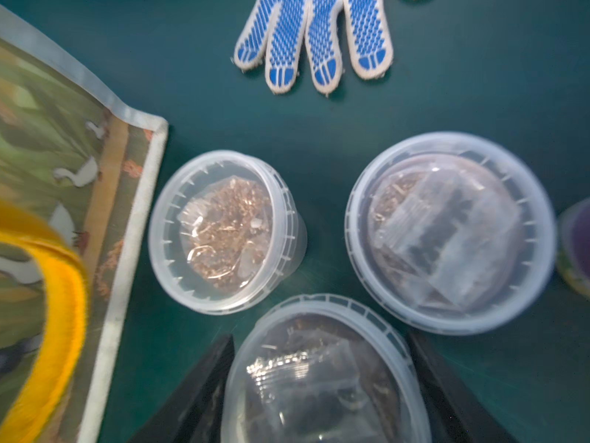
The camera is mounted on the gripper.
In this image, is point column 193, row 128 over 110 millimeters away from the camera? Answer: yes
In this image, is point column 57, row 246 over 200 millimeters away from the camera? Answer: no
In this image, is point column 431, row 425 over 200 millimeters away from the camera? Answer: no
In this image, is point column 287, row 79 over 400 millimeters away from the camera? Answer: no
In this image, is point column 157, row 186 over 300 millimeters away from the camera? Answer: no
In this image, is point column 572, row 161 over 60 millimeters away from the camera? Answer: yes
